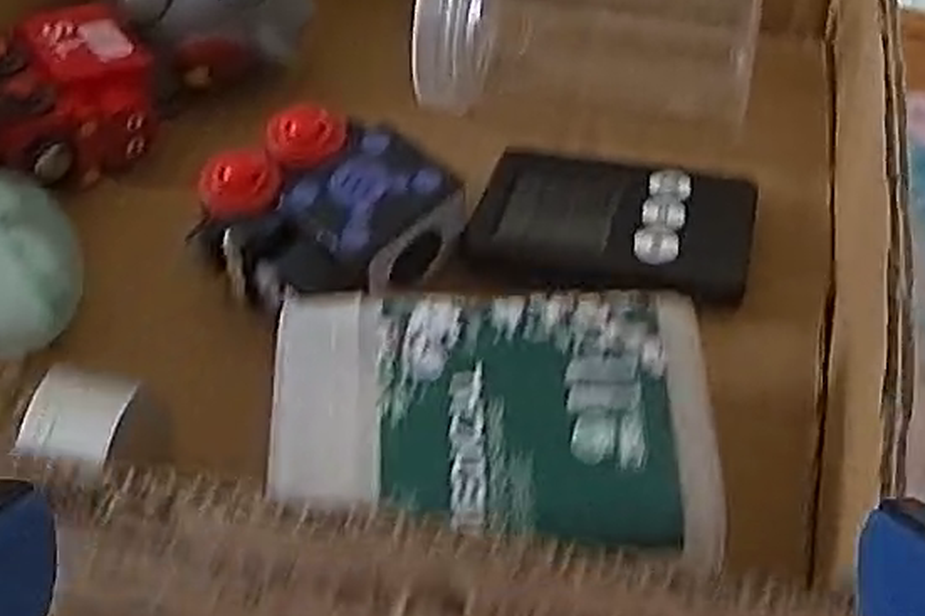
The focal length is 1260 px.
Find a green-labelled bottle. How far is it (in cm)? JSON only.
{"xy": [506, 422], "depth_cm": 22.9}
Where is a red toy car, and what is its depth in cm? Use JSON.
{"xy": [69, 103], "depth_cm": 31.9}
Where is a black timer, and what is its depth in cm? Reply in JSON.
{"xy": [615, 229], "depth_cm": 30.4}
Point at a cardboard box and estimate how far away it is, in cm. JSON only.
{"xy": [338, 615], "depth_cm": 20.6}
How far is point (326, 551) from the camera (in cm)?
19.1
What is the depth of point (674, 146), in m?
0.35
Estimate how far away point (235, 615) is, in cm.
21.4
